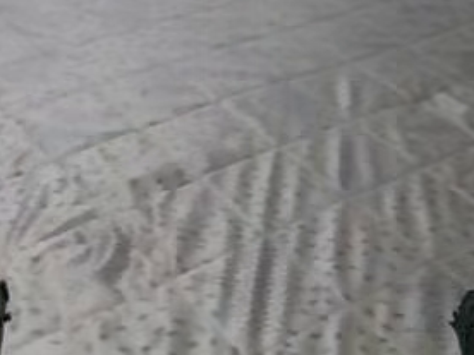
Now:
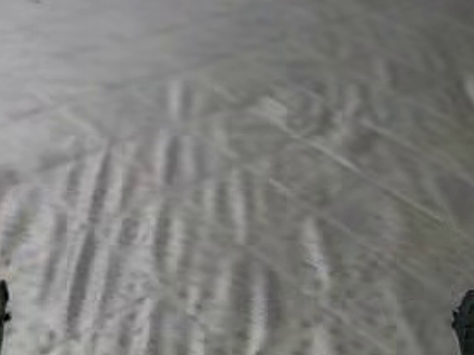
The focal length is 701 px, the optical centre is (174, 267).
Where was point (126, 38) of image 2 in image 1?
[286, 27]
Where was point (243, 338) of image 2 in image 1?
out of view
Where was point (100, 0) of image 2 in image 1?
out of view
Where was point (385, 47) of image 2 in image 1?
out of view
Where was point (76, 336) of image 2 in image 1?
out of view
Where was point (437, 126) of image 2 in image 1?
out of view
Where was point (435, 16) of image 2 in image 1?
out of view
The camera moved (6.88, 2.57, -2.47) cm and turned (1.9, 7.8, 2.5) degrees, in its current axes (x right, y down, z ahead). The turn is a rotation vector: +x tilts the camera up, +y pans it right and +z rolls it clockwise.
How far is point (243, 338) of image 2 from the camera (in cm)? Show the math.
In image 1: out of view, so can't triangulate
Depth by eye: about 53.6 cm
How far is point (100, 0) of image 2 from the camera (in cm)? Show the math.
In image 1: out of view, so can't triangulate
Depth by eye: about 96.8 cm
